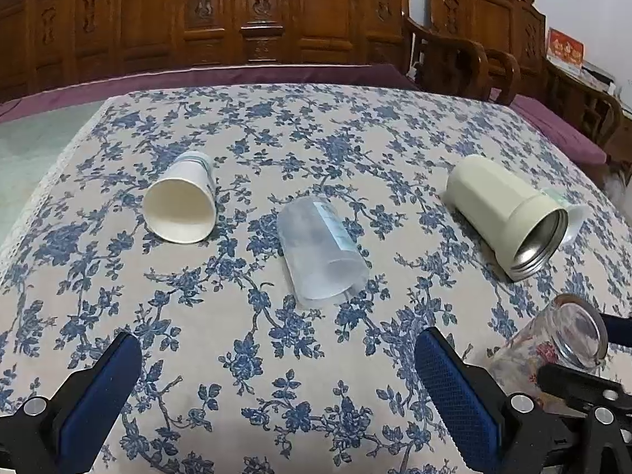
The frosted plastic cup at (x=319, y=249) is not as close as the white paper cup at (x=183, y=207) to which side edge of the photo, left or right?

Left

With x increasing toward the image's left edge, which of the white paper cup at (x=183, y=207) or the cream steel tumbler at (x=507, y=215) has the larger x?

The white paper cup

Suppose the frosted plastic cup at (x=319, y=249) stays put and the cream steel tumbler at (x=507, y=215) is blown away from it. Would the cream steel tumbler at (x=507, y=215) drift to the right in the photo?

Yes

